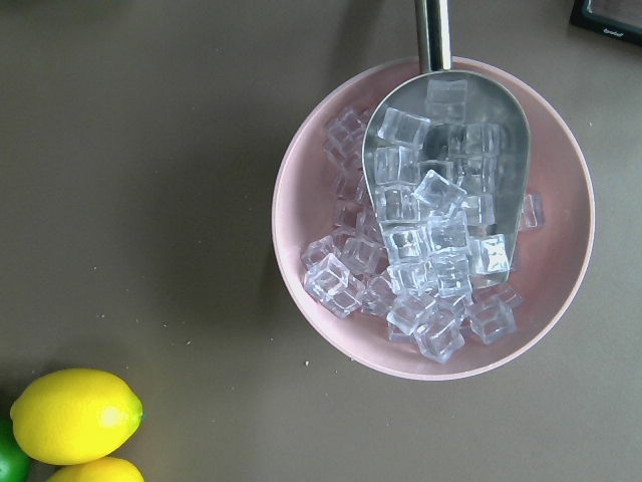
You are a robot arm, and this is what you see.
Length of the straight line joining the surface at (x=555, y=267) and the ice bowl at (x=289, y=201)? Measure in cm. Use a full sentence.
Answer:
A string stretched from the surface at (x=555, y=267) to the ice bowl at (x=289, y=201) would measure 18.2cm.
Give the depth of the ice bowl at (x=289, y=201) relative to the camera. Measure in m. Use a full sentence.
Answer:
Along the camera's viewing axis, the ice bowl at (x=289, y=201) is 0.306m out.
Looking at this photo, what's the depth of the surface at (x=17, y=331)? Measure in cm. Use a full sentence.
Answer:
Along the camera's viewing axis, the surface at (x=17, y=331) is 37.9cm out.
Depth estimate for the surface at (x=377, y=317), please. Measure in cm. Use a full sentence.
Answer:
In camera coordinates, the surface at (x=377, y=317) has a depth of 33.3cm.
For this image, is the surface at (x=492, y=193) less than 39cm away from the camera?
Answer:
Yes.
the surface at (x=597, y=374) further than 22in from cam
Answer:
No.
